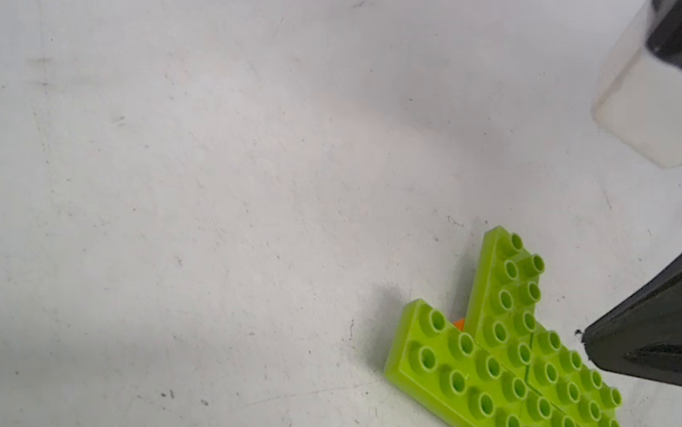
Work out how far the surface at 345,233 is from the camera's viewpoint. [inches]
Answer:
8.9 in
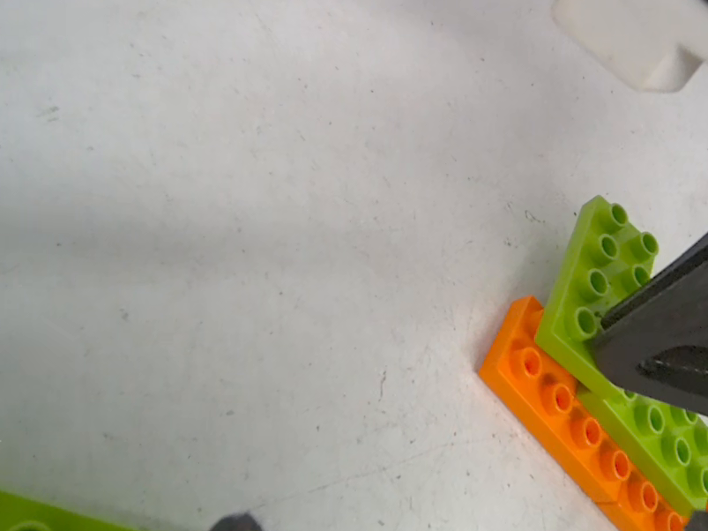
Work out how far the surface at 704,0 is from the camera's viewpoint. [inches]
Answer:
3.5 in
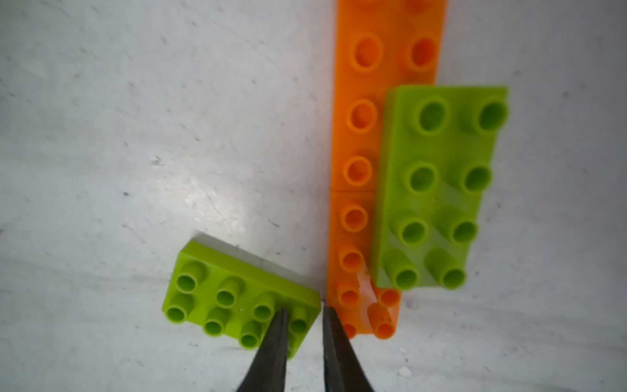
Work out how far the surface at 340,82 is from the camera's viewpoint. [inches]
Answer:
2.7 in
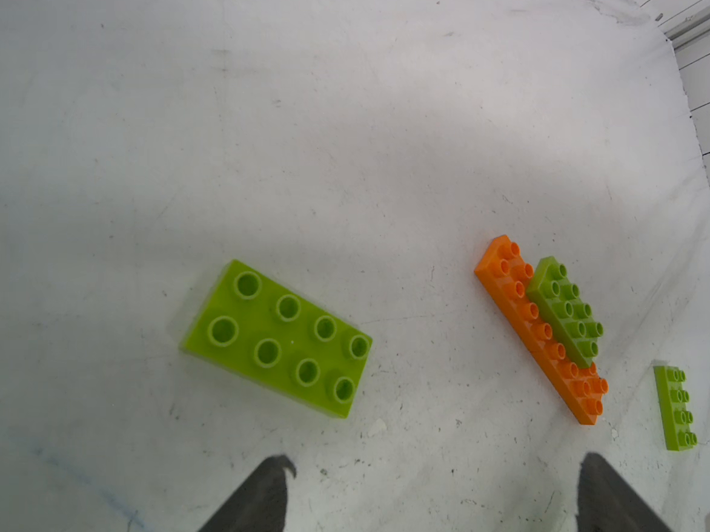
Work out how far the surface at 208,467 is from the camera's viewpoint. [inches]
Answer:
5.6 in
